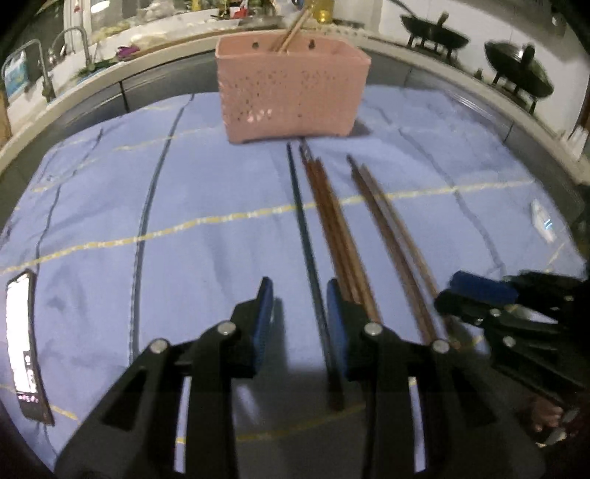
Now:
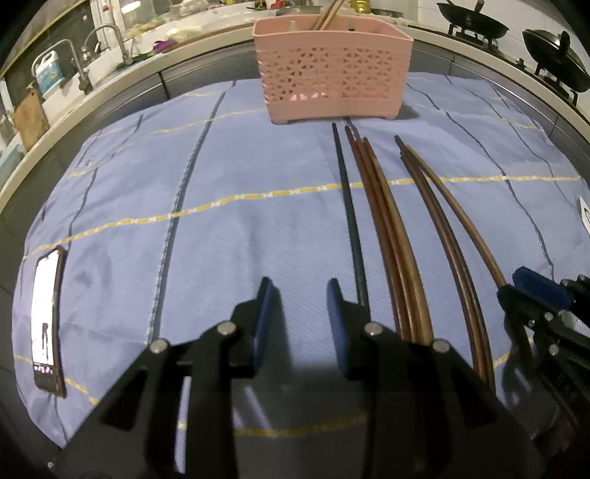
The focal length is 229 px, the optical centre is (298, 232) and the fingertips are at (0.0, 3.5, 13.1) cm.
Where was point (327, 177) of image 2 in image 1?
[282, 198]
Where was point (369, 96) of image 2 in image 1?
[324, 117]
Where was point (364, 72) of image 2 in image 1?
[321, 93]
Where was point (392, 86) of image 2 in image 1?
[347, 106]
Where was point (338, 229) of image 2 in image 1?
[294, 250]
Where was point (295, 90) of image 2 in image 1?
[253, 111]
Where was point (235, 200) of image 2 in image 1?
[197, 224]
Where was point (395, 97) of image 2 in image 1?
[349, 117]
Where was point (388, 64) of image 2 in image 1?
[344, 86]
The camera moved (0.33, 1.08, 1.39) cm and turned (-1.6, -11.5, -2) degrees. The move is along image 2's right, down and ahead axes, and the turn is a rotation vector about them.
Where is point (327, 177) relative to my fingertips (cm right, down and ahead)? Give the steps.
Match in image 1: (282, 198)
Lens distortion: too large to triangulate
Depth by eye ≈ 17.6 cm
Right of the camera ≈ 2.3 cm
Down from the camera ≈ -4.4 cm
From the fingertips = (right, down, depth) - fingertips = (2.3, -4.4, 17.6) - (0.0, 3.5, 13.1) = (2.3, -7.9, 4.5) cm
Between the fingers? no
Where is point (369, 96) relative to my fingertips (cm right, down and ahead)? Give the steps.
Match in image 1: (324, 117)
Lens distortion: too large to triangulate
Depth by eye ≈ 20.5 cm
Right of the camera ≈ 7.7 cm
Down from the camera ≈ -14.5 cm
From the fingertips = (right, down, depth) - fingertips = (7.7, -14.5, 20.5) - (0.0, 3.5, 13.1) = (7.7, -18.0, 7.4) cm
Between the fingers? no
